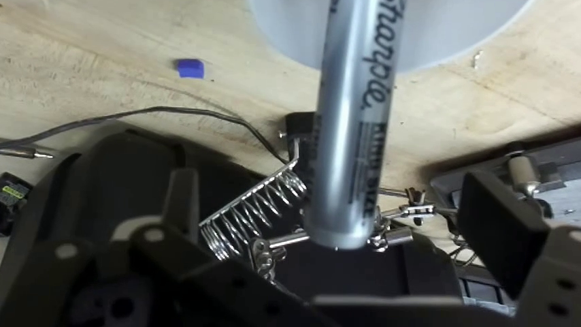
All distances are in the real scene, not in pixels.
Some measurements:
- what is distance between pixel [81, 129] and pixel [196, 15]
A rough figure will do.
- ~15 cm
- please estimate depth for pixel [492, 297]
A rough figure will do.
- ~67 cm
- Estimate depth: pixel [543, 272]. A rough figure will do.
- ~10 cm
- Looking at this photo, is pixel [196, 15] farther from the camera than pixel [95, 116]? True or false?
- false
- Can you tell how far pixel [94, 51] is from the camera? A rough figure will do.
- ~27 cm
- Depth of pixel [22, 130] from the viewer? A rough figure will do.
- ~35 cm
